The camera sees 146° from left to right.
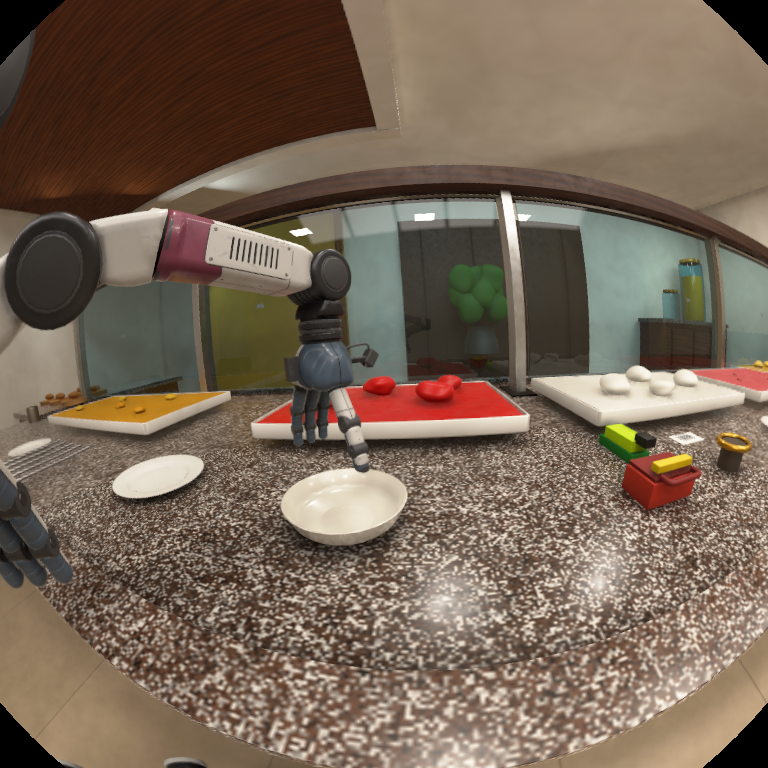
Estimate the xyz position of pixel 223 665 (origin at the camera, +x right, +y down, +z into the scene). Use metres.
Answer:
(-0.142, 0.249, 0.154)

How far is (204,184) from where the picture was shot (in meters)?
2.319

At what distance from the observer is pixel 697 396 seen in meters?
0.626

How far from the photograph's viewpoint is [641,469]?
372mm

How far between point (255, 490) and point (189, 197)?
4.016 m

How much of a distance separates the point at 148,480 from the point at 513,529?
797mm

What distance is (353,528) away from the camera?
0.428m

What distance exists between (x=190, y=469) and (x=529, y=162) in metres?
4.071

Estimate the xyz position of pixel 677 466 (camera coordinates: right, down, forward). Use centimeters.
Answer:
(50.6, 14.2, 32.7)

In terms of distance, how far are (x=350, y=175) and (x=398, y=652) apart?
1.492 meters

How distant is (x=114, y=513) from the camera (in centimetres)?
40.4

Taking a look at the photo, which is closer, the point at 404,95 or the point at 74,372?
the point at 404,95

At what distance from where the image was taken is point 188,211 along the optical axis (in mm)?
3080

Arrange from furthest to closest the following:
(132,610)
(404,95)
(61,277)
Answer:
(404,95) > (132,610) > (61,277)

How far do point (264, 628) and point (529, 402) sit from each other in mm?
1133

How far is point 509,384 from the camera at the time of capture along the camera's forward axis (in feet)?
4.409

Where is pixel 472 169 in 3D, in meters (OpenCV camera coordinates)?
(0.385, -0.934, 1.039)

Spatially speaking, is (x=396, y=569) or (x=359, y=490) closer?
(x=396, y=569)

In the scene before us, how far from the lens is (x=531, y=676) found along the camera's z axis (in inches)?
5.41

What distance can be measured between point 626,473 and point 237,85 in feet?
9.052

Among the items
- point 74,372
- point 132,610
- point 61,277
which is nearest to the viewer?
point 61,277

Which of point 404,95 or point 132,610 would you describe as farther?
point 404,95

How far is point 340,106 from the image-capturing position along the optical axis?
163.6 cm
